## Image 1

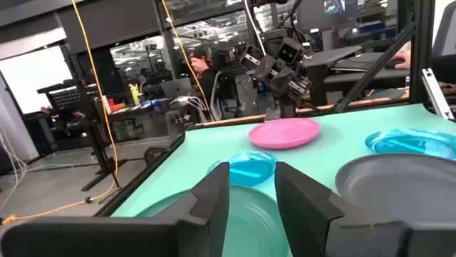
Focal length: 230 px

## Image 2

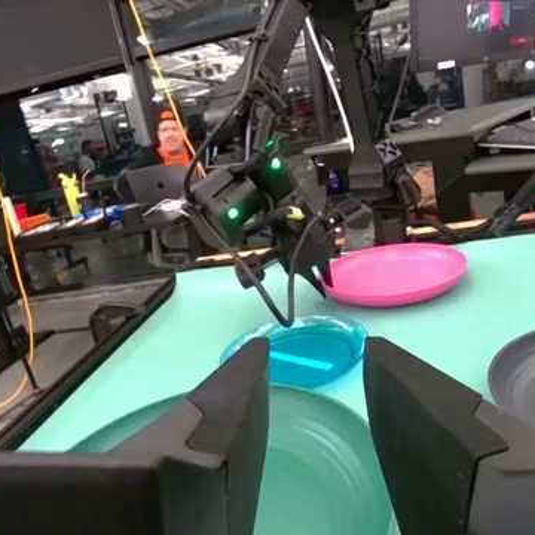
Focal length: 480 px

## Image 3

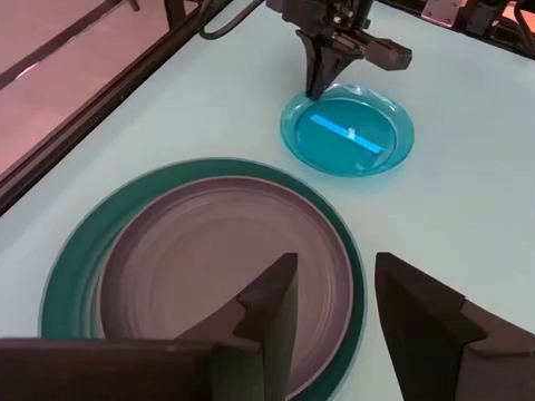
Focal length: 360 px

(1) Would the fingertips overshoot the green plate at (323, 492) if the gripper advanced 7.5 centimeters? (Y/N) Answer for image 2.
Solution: N
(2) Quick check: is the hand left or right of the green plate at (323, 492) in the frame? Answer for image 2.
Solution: left
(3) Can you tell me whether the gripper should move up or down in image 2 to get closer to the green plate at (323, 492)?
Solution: down
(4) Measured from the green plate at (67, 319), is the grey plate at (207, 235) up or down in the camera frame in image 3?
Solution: up
